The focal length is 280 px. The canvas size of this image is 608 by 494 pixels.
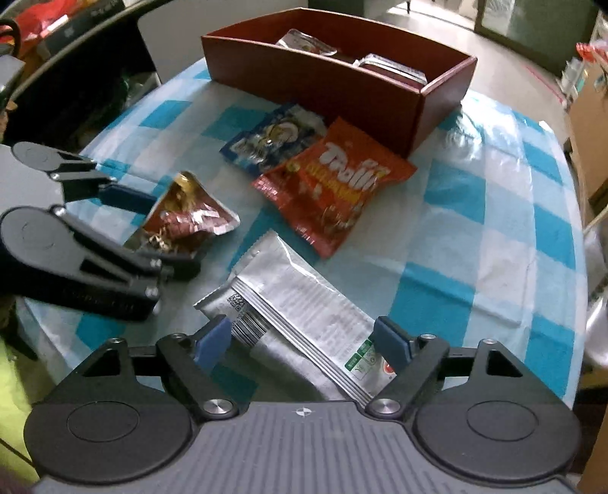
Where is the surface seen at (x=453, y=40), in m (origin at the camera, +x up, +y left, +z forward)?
(1.082, -0.739, 0.961)

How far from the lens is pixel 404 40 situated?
0.861ft

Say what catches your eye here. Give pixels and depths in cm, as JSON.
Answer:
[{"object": "red-brown box", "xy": [304, 84], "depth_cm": 22.0}, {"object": "blue-and-white checked cloth", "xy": [493, 227], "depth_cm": 18.6}, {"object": "blue packet", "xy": [273, 136], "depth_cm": 21.4}, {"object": "long silver packet", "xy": [300, 304], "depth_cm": 12.3}, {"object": "red Trolli bag", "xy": [338, 186], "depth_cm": 18.8}]

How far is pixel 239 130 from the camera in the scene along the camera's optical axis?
247 millimetres

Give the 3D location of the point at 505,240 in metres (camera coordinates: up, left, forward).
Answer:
(0.013, -0.155, 0.181)

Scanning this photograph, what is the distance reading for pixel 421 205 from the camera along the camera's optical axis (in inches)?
7.80

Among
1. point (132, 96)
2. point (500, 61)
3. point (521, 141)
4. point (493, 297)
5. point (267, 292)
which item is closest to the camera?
point (267, 292)

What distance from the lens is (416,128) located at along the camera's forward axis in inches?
7.13

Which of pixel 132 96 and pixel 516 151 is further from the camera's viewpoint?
pixel 132 96

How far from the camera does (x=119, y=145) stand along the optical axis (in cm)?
26.1

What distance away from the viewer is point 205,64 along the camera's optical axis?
0.342 metres

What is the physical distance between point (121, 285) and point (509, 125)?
0.401 m

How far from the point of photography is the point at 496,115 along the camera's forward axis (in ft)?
0.863

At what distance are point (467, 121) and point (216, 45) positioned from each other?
0.294m

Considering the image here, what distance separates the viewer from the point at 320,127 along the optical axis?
8.80 inches

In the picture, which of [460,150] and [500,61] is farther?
[500,61]

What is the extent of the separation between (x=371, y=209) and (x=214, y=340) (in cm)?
14.0

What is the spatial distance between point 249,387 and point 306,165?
0.145 metres
